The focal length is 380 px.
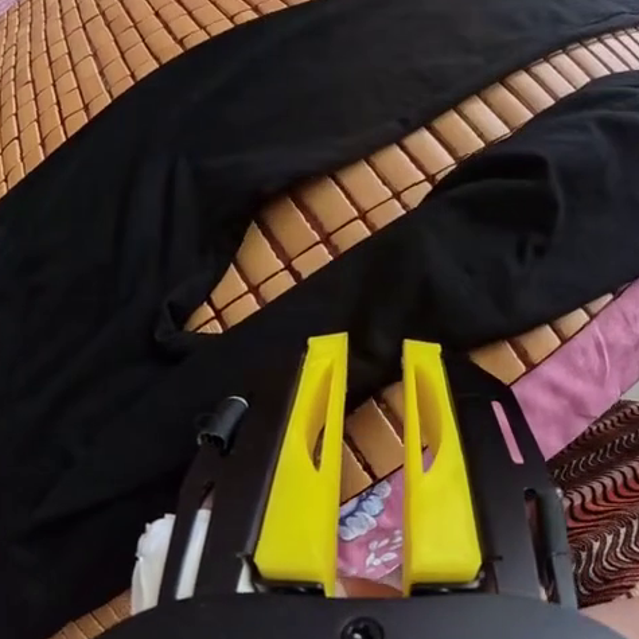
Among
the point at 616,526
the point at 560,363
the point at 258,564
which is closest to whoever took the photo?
the point at 258,564

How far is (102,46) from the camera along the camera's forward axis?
1.004 feet

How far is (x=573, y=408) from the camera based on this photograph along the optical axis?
0.195 metres

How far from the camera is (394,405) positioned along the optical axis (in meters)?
0.194

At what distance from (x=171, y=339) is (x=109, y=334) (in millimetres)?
46

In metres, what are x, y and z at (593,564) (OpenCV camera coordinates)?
(0.228, 0.210, 0.224)

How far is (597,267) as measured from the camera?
186 millimetres

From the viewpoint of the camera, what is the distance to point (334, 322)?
20.2cm

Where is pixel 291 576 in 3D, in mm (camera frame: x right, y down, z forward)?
(-6, 45, 58)

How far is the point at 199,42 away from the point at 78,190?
167 mm

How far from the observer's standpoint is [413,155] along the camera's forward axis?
0.223 meters

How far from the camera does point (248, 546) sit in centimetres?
6.2

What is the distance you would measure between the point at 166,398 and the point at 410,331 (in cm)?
14.1

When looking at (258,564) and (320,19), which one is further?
(320,19)

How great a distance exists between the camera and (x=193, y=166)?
0.769 feet

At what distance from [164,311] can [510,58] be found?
30.1 centimetres

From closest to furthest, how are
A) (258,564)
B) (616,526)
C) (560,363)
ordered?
(258,564) → (560,363) → (616,526)

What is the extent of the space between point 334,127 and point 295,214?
0.065 m

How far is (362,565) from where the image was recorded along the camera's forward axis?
20.3 cm

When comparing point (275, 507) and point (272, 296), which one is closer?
point (275, 507)

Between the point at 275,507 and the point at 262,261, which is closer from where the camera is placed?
the point at 275,507

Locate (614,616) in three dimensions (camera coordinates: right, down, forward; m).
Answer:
(0.181, 0.191, 0.145)

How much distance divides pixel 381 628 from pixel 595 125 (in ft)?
0.994
